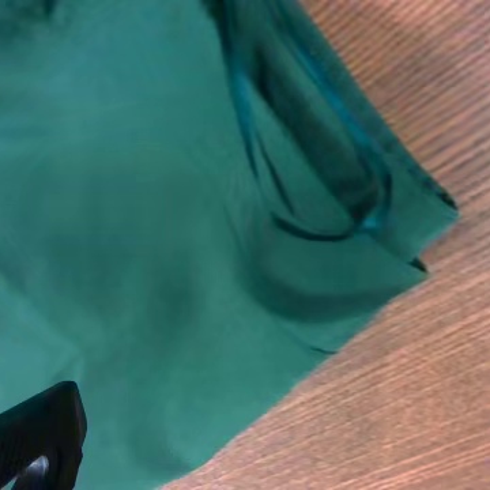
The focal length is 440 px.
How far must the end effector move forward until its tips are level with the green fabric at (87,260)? About 7.7 cm.
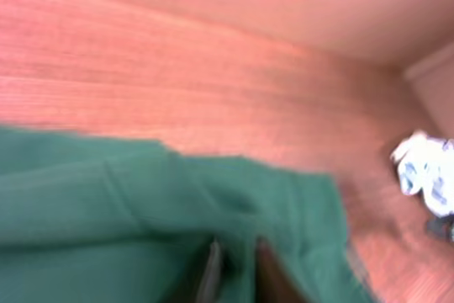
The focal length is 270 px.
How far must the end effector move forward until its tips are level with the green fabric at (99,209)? About 5.7 cm.
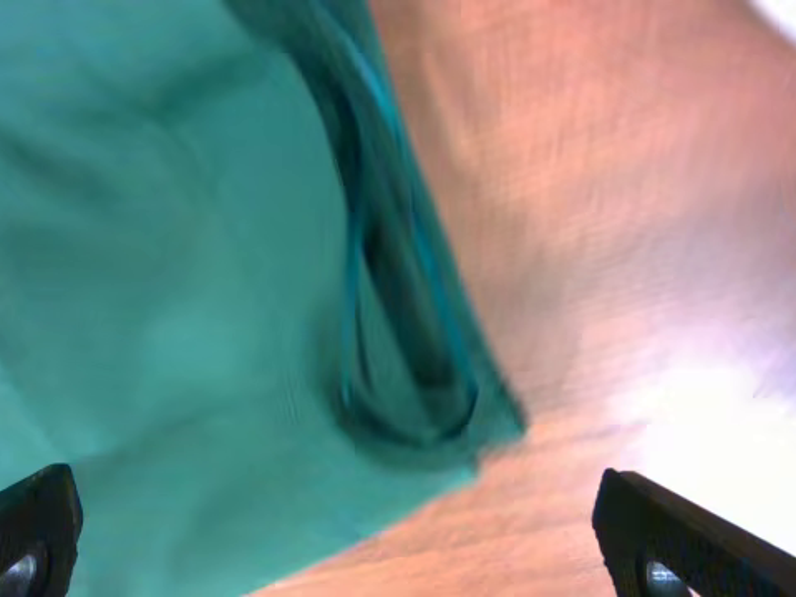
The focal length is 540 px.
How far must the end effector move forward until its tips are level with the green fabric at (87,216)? About 8.7 cm.
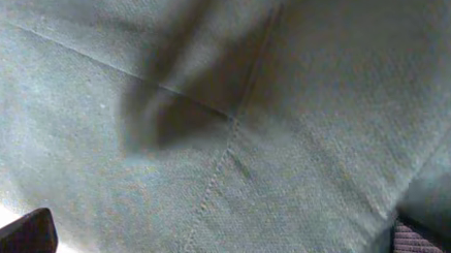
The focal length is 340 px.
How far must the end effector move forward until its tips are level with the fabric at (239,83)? About 0.6 cm.
